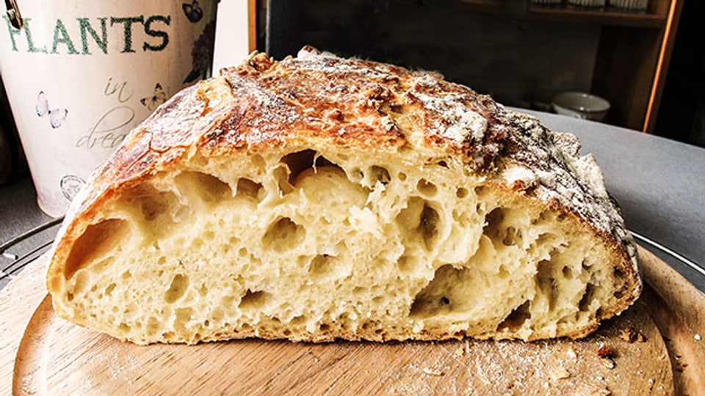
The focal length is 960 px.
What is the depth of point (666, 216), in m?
0.51
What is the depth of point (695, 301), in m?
0.41
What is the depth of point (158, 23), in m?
0.43
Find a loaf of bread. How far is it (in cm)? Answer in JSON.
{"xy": [342, 215], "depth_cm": 36.6}
